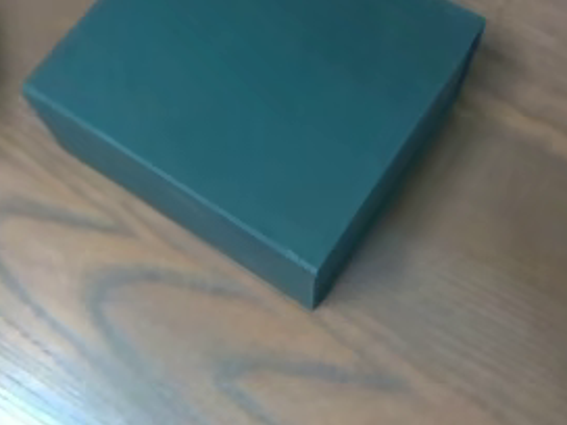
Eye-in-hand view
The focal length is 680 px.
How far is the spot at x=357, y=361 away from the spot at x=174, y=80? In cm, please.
About 19.4 cm

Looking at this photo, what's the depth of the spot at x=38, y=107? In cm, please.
About 38.7 cm

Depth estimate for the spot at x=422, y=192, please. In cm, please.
About 43.7 cm

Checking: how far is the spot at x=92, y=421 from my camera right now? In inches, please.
About 15.5 in

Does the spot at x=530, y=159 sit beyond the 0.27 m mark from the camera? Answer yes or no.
Yes

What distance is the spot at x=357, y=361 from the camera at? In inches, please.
About 15.8 in

